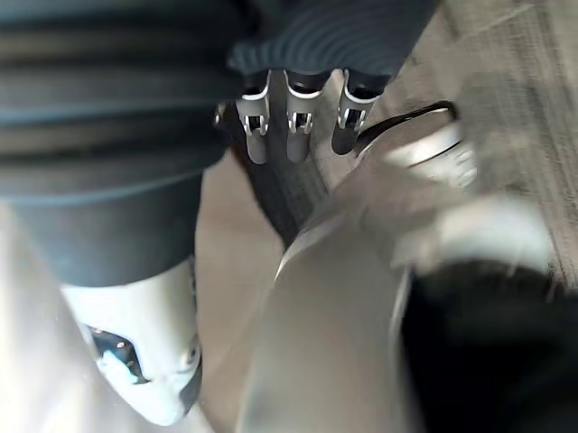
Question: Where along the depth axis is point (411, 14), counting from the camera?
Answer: 6.1 centimetres

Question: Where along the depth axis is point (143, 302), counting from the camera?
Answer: 8.9 centimetres

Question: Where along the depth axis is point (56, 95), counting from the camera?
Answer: 4.3 centimetres

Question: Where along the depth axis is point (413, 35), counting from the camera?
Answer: 6.7 centimetres

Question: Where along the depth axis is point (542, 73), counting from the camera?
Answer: 44.3 centimetres

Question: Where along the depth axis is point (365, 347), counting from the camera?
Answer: 11.9 centimetres

